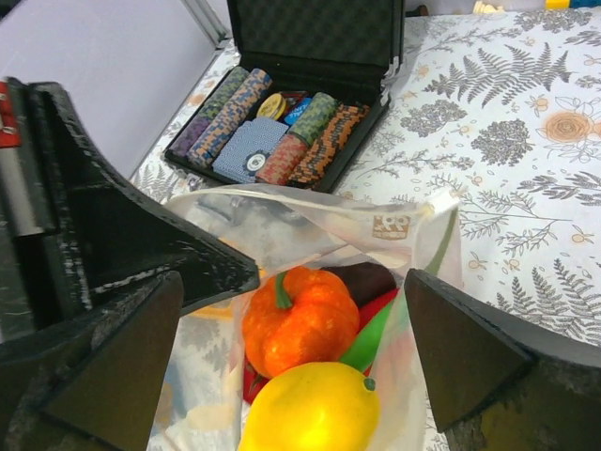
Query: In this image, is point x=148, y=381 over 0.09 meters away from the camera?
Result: Yep.
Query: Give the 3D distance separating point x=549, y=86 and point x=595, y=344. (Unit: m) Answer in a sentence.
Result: I get 0.280 meters.
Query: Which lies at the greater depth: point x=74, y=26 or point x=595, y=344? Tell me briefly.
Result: Point x=74, y=26.
